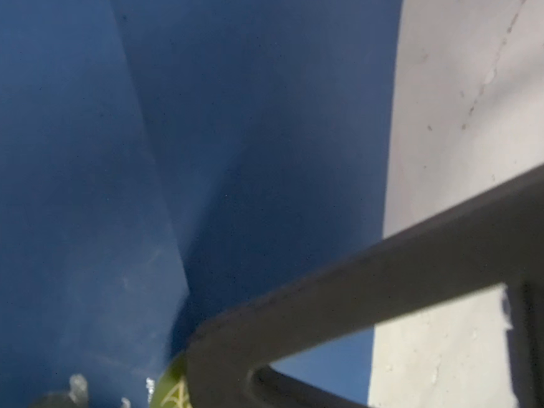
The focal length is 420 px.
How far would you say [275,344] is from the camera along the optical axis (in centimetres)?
7.9

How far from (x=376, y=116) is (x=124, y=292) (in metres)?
0.08

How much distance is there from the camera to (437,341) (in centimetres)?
15.5

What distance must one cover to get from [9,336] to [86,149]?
0.04 metres

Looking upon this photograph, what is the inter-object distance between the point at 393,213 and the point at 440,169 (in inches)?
0.87

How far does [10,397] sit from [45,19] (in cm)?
6.9

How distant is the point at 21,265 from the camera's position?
71 mm

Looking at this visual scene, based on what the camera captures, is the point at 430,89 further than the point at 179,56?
Yes

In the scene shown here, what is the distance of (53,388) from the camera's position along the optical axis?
0.251ft

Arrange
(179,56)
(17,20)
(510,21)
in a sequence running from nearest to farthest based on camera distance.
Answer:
(17,20) → (179,56) → (510,21)

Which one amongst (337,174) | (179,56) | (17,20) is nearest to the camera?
(17,20)

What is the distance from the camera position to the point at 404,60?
0.13 m

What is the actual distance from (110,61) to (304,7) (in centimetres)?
5.1

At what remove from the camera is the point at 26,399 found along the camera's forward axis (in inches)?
2.87

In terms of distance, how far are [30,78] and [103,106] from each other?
0.048 feet

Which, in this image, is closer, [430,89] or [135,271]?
[135,271]

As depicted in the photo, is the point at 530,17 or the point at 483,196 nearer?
the point at 483,196

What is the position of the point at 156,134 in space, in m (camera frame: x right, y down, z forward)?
(-0.025, -0.014, 0.088)

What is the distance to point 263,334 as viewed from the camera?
0.08m

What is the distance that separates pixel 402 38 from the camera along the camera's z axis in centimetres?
13.1

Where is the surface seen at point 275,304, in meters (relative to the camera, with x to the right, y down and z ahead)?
(0.000, 0.017, 0.079)

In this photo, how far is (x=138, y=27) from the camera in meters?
0.08

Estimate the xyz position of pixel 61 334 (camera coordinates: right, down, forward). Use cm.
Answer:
(-4.3, 2.5, 7.7)
